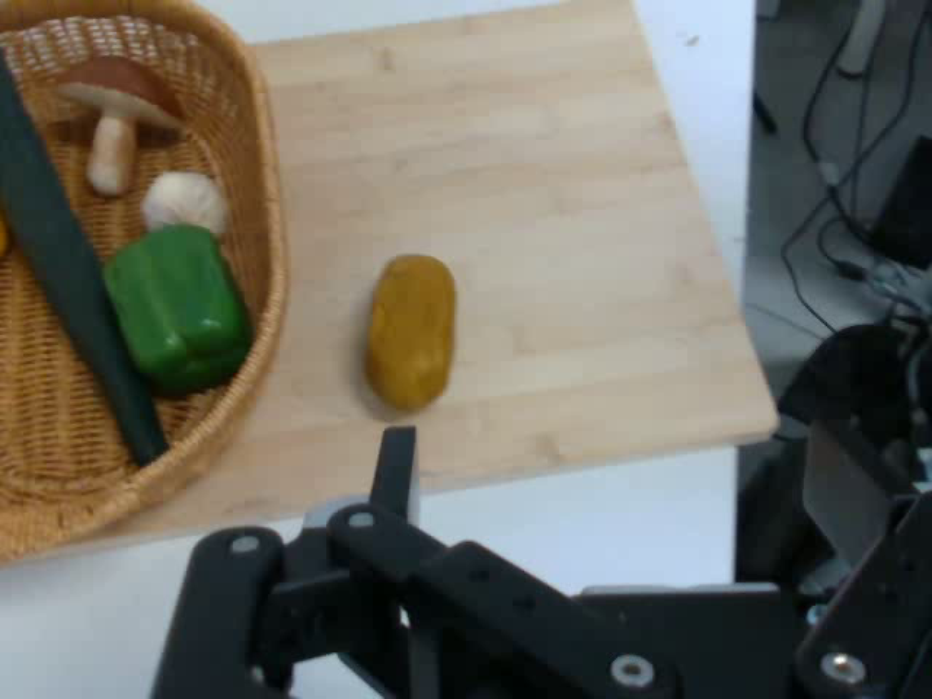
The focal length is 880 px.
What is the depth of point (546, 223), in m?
0.575
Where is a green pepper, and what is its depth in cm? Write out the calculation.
Position in the image: (176, 297)
Endpoints: (151, 233), (209, 387)
Span in the image = √((209 - 151)² + (387 - 233)²) = 165 px
True span ≈ 9.0 cm
Depth = focal length × true span / span in the image = 880 × 9.0 / 165 = 48.0 cm
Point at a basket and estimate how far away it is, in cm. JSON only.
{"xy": [69, 476], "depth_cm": 49.1}
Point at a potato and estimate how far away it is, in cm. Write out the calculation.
Position in the image: (409, 353)
Endpoints: (404, 410), (419, 255)
Span in the image = √((419 - 404)² + (410 - 255)²) = 156 px
True span ≈ 9.1 cm
Depth = focal length × true span / span in the image = 880 × 9.1 / 156 = 51.3 cm
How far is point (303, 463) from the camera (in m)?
0.498
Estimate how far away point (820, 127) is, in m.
1.482
